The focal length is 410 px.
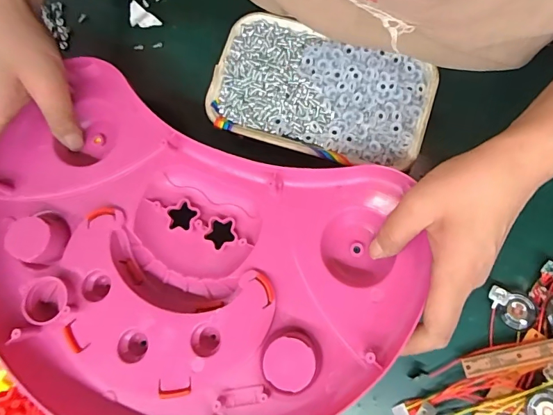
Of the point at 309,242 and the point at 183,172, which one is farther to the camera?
the point at 183,172

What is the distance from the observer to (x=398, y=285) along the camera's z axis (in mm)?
280

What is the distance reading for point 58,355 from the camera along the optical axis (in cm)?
31.2

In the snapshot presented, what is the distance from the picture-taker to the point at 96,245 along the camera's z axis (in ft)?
1.037

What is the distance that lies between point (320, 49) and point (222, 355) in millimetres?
239

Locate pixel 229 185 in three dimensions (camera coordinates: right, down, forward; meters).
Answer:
(-0.035, -0.018, 0.321)

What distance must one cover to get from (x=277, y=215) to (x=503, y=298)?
7.12 inches

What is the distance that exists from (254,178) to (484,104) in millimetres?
216

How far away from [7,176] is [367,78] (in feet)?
0.961

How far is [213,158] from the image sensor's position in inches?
12.53

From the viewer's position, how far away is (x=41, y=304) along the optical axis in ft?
1.047

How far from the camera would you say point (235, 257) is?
309 mm

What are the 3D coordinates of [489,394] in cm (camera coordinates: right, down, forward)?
(15.8, 13.6, 30.1)

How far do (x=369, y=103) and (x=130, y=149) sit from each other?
19.4 cm

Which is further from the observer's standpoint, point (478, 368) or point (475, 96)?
point (475, 96)

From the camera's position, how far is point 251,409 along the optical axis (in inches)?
10.95

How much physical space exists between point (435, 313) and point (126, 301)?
0.209 metres

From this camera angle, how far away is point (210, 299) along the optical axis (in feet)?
1.046

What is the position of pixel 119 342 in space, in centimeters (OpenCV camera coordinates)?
(-10.5, 9.0, 30.1)

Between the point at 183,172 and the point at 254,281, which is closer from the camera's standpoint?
the point at 254,281

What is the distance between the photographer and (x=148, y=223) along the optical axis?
0.324 meters
